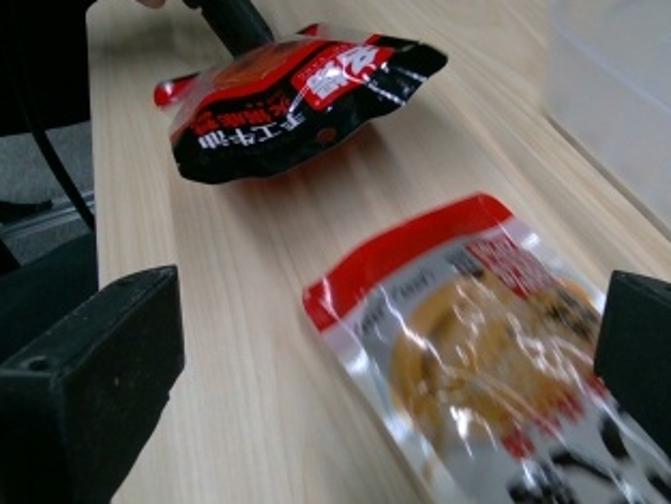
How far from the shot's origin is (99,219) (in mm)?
231

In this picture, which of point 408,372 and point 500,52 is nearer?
point 408,372

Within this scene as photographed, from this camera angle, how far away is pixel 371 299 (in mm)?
165

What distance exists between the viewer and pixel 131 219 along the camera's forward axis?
229mm

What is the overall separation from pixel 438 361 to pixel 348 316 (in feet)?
0.119

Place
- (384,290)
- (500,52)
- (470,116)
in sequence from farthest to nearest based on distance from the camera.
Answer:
(500,52), (470,116), (384,290)

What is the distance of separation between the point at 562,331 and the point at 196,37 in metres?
0.299

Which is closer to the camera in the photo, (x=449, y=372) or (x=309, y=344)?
(x=449, y=372)

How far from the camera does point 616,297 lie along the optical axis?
0.085 meters

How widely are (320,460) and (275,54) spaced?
17.6 cm

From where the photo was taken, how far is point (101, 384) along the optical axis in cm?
6.4

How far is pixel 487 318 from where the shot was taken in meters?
0.151

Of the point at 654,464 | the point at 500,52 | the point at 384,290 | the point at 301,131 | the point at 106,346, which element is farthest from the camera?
the point at 500,52

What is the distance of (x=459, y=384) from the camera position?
5.58 inches

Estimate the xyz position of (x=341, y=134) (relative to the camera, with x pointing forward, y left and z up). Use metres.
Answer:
(0.189, -0.003, 0.048)

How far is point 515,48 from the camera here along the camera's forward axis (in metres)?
0.263

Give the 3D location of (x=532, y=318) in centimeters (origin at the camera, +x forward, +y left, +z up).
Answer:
(14.9, -6.4, -2.2)

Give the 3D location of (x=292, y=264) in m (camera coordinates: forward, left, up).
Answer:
(0.200, 0.018, -0.006)

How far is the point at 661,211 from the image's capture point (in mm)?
175

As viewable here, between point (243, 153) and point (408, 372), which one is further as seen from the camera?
point (243, 153)

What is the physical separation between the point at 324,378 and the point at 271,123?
0.332 ft

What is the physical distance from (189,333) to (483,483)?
0.395ft

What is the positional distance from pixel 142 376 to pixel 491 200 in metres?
0.156
